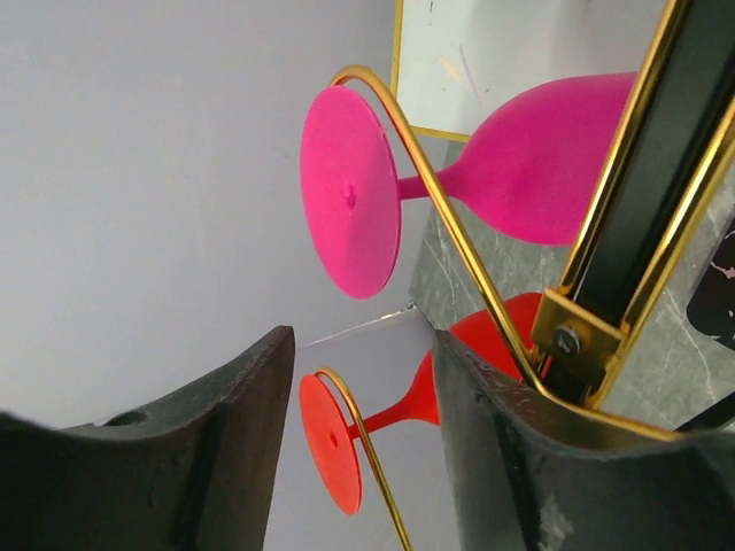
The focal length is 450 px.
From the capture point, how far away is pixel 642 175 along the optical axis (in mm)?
80

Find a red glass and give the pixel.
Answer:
[346, 443]

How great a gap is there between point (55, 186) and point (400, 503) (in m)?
0.478

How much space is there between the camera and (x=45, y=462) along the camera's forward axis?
0.040 meters

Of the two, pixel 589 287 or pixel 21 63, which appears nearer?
pixel 589 287

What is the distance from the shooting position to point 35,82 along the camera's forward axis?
316 mm

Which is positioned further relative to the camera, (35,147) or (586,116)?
(35,147)

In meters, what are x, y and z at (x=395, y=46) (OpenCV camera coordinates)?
(0.024, -0.186, 0.359)

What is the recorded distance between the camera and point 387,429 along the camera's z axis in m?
0.593

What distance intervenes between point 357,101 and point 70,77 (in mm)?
298

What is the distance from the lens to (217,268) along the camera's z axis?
505mm

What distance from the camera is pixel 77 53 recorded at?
12.47 inches

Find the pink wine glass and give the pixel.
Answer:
(523, 172)

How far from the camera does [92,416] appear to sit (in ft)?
1.781

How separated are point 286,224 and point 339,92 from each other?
377 mm

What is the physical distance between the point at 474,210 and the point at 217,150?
0.300m

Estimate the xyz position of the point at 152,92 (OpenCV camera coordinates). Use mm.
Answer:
(-171, -149, 357)

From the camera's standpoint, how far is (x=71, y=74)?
32.3 centimetres

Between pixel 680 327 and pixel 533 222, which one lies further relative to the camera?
pixel 680 327
